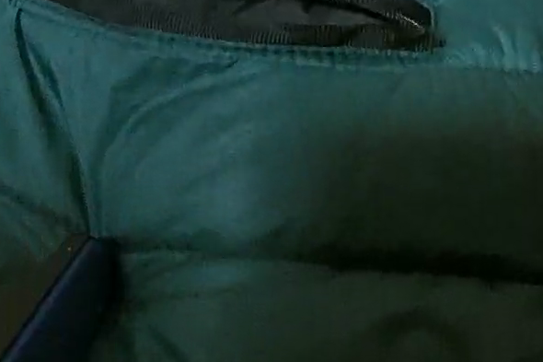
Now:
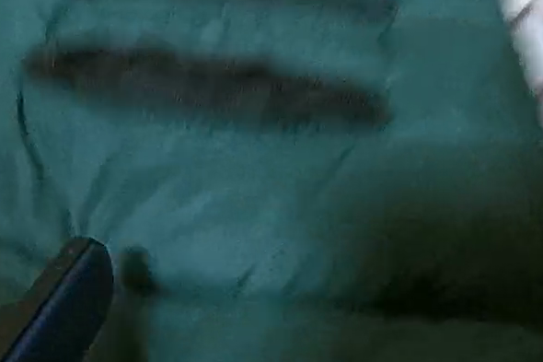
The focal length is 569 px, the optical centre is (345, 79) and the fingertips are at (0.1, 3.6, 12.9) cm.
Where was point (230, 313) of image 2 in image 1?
[260, 274]
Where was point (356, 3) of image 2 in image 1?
out of view
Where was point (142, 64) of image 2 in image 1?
out of view
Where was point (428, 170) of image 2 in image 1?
[485, 100]
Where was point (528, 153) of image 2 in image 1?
out of view
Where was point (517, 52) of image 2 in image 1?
out of view
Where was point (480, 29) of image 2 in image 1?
out of view
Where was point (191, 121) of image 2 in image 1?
[212, 44]
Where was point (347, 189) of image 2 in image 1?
[393, 123]
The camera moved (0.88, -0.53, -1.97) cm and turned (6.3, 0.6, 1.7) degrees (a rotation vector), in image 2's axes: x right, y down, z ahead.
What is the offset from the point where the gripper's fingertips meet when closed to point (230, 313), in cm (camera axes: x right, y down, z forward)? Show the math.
Match in image 1: (260, 274)
Lens distortion: too large to triangulate
Depth by eye ≈ 11.5 cm
Right of the camera ≈ -2.5 cm
Down from the camera ≈ 5.1 cm
From the fingertips = (right, down, depth) - fingertips = (-2.5, 5.1, 11.5) - (0.1, 3.6, 12.9) = (-2.6, 1.5, -1.4) cm
Is that point where the fingertips would close? maybe
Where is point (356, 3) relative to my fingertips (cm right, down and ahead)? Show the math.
Match in image 1: out of view, so can't triangulate
Depth by eye ≈ 18.6 cm
Right of the camera = (x - centre x) * depth / focal length = (356 - 345) * 18.6 / 569 = 0.4 cm
Down from the camera = (y - centre y) * depth / focal length = (3 - 79) * 18.6 / 569 = -2.5 cm
From the fingertips = (right, down, depth) - fingertips = (0.4, -2.5, 18.6) - (0.1, 3.6, 12.9) = (0.3, -6.1, 5.7) cm
Is that point where the fingertips would close? no
